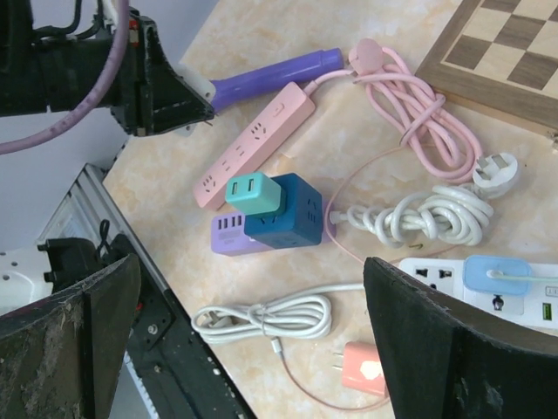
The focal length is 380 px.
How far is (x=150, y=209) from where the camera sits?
2.003 feet

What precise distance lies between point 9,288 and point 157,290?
0.188 meters

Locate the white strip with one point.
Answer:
(536, 298)

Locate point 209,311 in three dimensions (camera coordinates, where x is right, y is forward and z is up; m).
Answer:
(-0.086, 0.461, -0.125)

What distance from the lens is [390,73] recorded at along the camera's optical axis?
1.293ft

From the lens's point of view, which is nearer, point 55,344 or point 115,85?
point 55,344

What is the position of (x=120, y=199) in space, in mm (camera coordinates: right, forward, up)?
(-282, 659, 18)

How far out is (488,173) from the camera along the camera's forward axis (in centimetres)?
32.3

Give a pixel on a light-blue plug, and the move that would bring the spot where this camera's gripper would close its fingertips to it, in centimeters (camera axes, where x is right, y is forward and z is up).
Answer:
(496,265), offset (16.9, 13.2, -2.0)

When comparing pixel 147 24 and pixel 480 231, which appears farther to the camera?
pixel 480 231

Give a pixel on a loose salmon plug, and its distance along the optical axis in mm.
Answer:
[364, 368], 354 mm

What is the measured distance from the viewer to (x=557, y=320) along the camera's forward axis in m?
0.290

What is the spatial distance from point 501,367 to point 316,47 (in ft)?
1.657

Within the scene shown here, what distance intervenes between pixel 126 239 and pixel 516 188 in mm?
540

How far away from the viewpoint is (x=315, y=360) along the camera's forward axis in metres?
0.408

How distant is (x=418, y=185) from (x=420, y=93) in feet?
0.304

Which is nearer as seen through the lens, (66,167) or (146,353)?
(146,353)

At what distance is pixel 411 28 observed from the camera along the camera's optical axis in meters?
0.442

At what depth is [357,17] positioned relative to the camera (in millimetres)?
485

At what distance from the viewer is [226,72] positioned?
23.20 inches
